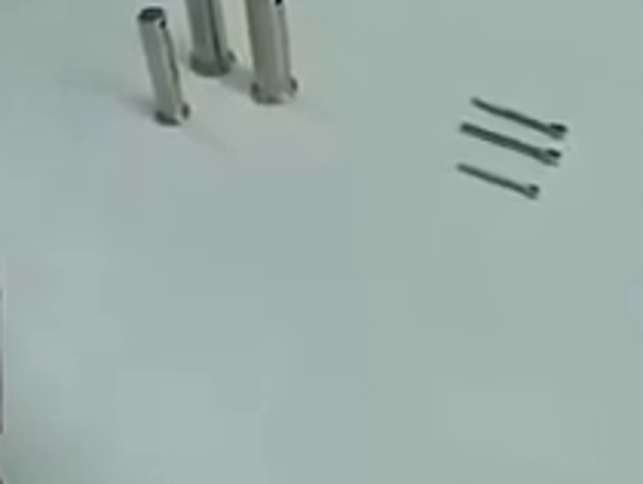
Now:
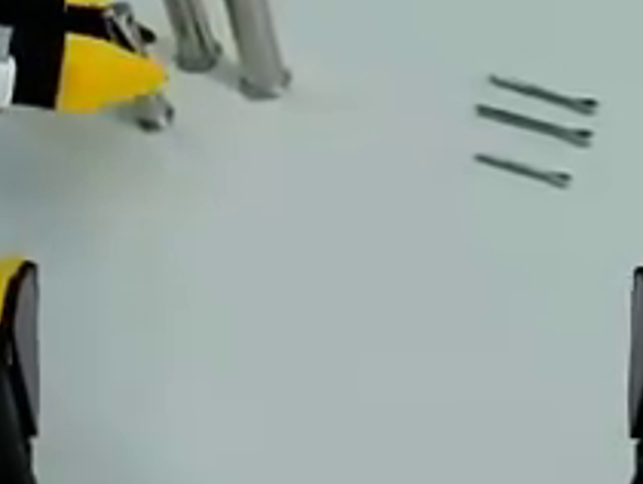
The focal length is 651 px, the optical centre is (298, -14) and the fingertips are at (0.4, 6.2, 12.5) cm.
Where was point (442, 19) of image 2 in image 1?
[434, 46]
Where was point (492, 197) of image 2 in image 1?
[471, 207]
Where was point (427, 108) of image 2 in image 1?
[415, 123]
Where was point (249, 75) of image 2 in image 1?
[260, 82]
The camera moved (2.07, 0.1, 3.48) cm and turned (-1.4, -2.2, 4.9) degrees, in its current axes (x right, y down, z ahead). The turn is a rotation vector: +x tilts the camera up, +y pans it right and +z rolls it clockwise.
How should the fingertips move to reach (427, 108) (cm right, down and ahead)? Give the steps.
Match in image 1: (415, 123)
Lens distortion: too large to triangulate
Depth by eye ≈ 27.6 cm
Right of the camera ≈ 5.6 cm
Down from the camera ≈ 5.3 cm
From the fingertips = (right, down, depth) − fingertips = (5.6, 5.3, 27.6) − (0.4, 6.2, 12.5) = (5.2, -0.9, 15.1) cm
Between the fingers? no
